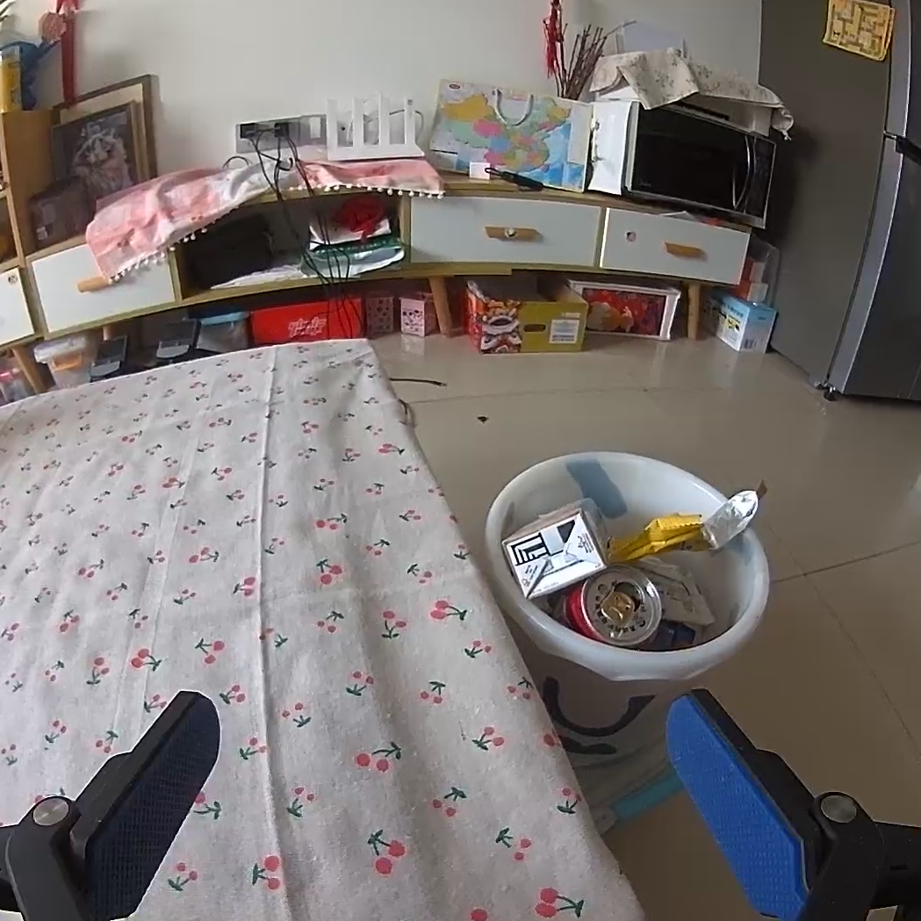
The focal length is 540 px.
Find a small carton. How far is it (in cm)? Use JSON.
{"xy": [555, 551], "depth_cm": 28.2}
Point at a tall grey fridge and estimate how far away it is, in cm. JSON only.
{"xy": [843, 226], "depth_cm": 96.6}
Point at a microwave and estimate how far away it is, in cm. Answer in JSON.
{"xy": [677, 155], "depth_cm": 97.6}
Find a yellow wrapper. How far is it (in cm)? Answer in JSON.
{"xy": [672, 531], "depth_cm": 27.7}
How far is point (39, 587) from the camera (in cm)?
26.8
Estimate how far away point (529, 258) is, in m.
1.17
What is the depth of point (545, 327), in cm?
122.2
